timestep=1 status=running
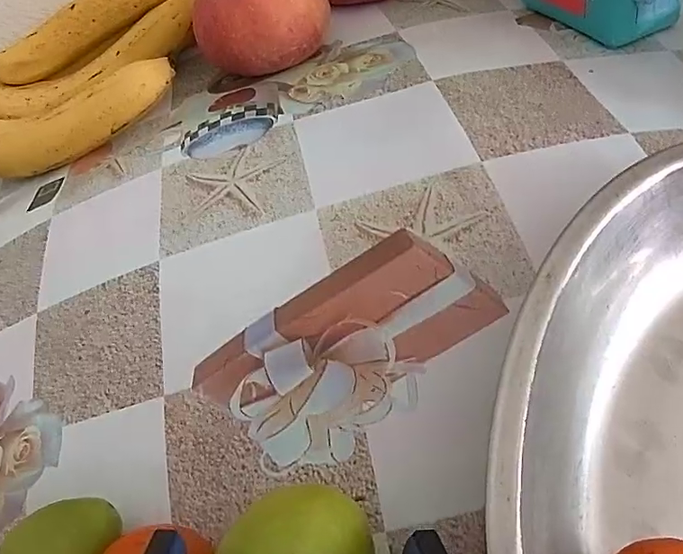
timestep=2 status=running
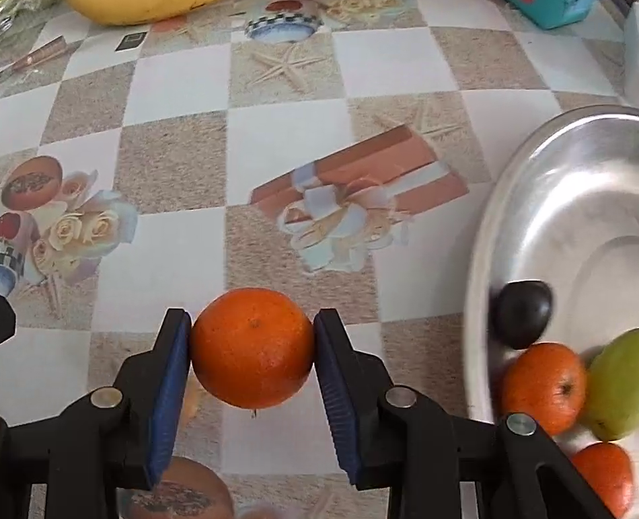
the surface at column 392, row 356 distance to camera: 16.6 cm
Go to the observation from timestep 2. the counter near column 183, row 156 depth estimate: 20.6 cm
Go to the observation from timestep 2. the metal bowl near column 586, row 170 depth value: 18.3 cm
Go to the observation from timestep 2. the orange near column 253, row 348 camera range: 10.9 cm
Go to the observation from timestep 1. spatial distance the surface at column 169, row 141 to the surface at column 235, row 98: 4.2 cm
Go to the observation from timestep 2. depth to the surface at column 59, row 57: 25.3 cm
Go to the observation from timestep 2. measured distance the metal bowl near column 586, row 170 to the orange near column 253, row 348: 19.0 cm
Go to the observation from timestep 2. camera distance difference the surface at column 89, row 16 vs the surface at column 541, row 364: 11.3 cm
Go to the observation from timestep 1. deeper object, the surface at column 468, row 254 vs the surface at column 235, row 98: The surface at column 235, row 98
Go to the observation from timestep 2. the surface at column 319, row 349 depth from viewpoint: 11.3 cm
